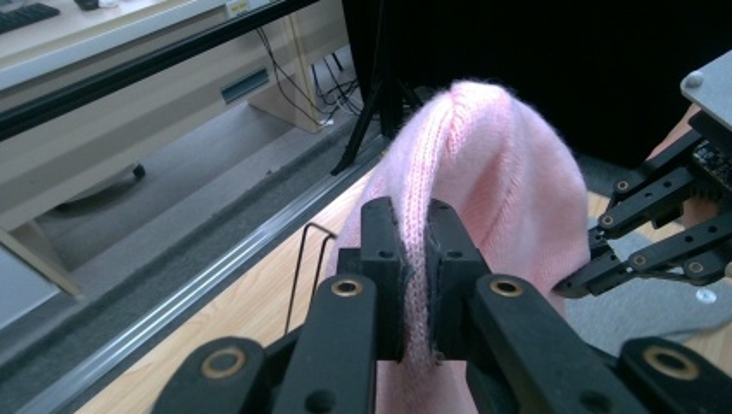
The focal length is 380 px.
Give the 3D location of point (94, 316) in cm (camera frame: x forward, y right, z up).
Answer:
(121.4, -89.2, -35.9)

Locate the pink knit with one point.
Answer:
(482, 163)

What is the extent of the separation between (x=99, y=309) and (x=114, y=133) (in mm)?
582

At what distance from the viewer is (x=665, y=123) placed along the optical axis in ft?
3.69

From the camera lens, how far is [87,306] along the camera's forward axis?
4.086 feet

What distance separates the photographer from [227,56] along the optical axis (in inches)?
53.09

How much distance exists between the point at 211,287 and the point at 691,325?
1.22m

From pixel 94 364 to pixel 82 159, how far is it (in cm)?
61.8

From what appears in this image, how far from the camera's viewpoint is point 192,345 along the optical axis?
0.47m

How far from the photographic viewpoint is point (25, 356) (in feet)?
3.74

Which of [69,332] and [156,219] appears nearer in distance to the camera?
[69,332]

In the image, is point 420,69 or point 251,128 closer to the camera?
point 420,69

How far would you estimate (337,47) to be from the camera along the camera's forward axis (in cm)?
172.2

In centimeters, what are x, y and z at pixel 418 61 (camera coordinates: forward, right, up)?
(159.8, 22.2, 62.3)

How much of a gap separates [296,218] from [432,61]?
2.795ft

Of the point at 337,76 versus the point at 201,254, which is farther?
the point at 337,76

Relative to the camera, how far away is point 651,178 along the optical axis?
8.35 inches

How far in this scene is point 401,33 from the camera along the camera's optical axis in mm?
1479
